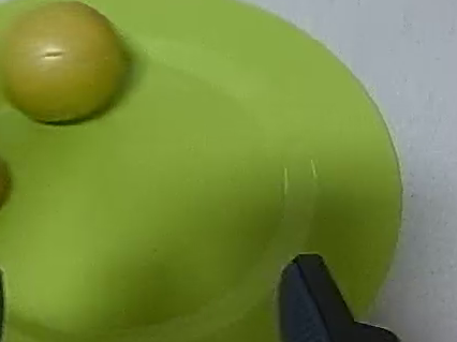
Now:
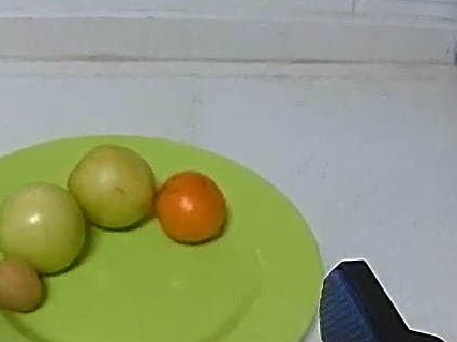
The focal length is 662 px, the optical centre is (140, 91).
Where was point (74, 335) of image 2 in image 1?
[52, 295]
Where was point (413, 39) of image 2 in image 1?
out of view
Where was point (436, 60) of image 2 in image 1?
out of view
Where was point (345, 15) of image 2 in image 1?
out of view
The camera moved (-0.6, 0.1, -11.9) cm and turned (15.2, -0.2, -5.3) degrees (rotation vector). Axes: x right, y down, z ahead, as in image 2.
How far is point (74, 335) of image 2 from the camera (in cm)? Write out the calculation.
Match in image 1: (52, 295)
Lens distortion: too large to triangulate
Depth ≈ 31.3 cm
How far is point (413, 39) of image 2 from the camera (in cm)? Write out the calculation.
Match in image 1: out of view, so can't triangulate
Depth ≈ 61.6 cm
